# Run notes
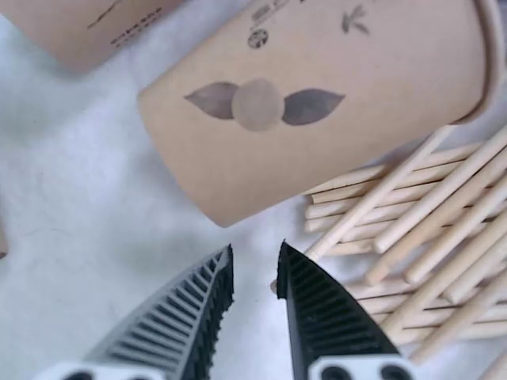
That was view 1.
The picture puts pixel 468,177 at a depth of 13.7 centimeters.
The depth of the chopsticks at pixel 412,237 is 13.6 centimeters.
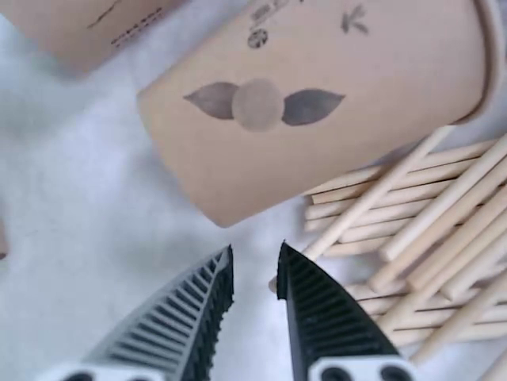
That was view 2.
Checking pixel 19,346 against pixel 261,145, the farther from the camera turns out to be pixel 19,346.
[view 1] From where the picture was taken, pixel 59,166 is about 15.2 centimeters away.
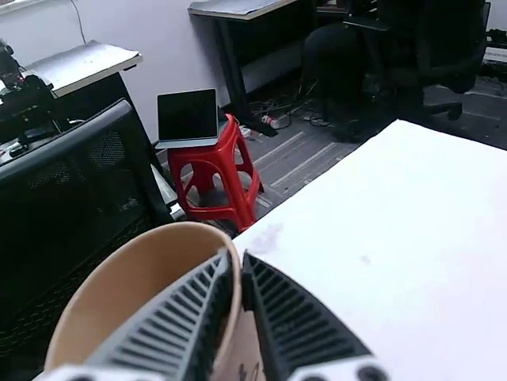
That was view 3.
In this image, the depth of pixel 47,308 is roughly 62.7 centimeters.
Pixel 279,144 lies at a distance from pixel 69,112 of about 102.1 centimeters.
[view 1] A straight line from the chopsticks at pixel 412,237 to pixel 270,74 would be 8.4 centimeters long.
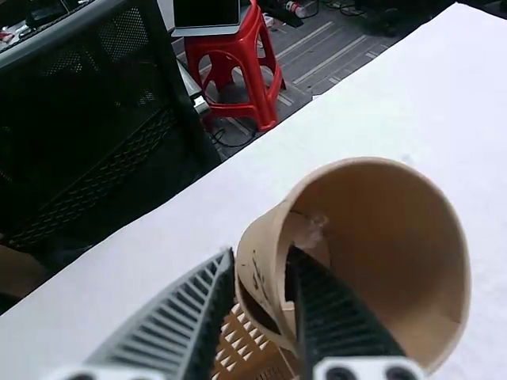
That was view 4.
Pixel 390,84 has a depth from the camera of 49.2 centimeters.
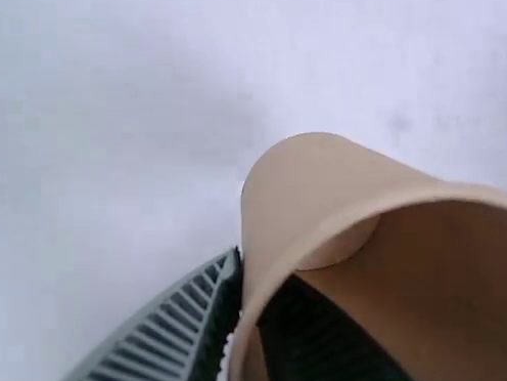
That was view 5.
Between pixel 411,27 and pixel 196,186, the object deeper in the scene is pixel 196,186.
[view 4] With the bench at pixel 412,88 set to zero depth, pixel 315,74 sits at 109.1 centimeters.
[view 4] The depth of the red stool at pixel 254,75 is 127.7 centimeters.
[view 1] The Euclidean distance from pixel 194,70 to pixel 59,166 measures 8.5 centimeters.
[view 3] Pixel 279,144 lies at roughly 190.9 centimeters from the camera.
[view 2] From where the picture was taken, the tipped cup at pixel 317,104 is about 9.8 centimeters away.
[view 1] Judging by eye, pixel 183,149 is 10.3 centimeters from the camera.
